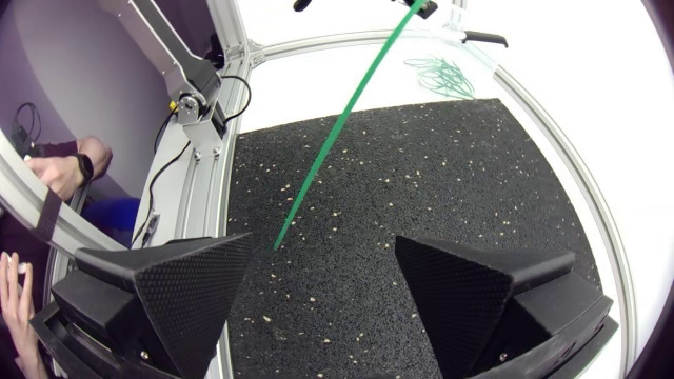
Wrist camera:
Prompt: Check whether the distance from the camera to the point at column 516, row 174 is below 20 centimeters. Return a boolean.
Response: false

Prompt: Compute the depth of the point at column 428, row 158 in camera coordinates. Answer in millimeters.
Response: about 356 millimeters

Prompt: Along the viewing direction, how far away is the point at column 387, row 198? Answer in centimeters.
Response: about 32.3 centimeters

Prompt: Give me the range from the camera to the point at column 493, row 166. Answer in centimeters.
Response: about 33.2 centimeters

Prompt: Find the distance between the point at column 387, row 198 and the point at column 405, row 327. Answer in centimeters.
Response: about 17.4 centimeters

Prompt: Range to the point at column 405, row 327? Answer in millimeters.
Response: about 220 millimeters

